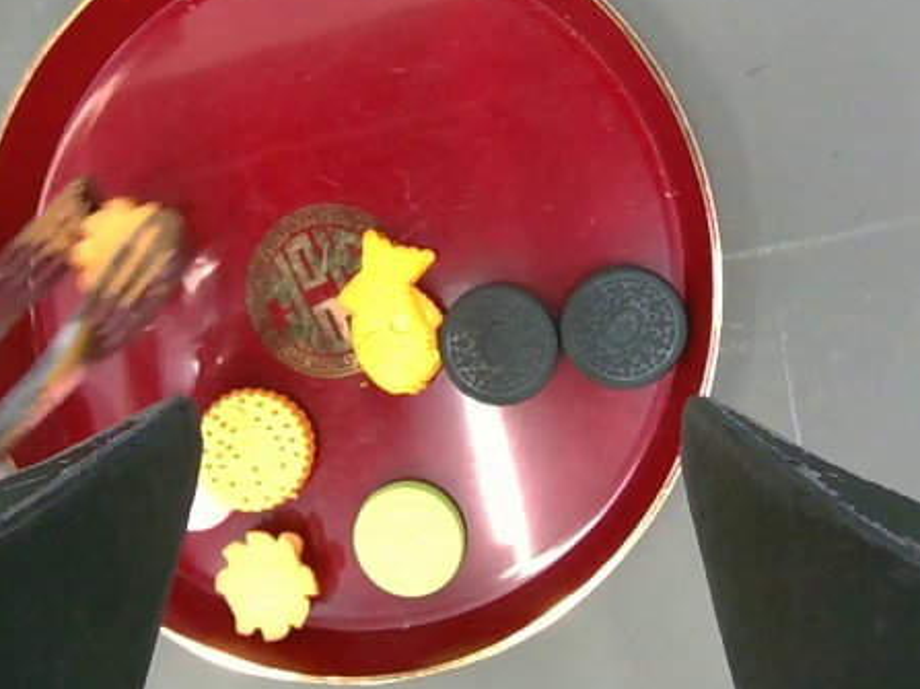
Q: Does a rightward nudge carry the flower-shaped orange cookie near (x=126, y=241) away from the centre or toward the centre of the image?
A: Toward the centre
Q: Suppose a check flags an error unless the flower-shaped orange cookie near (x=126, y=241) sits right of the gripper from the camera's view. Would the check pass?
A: No
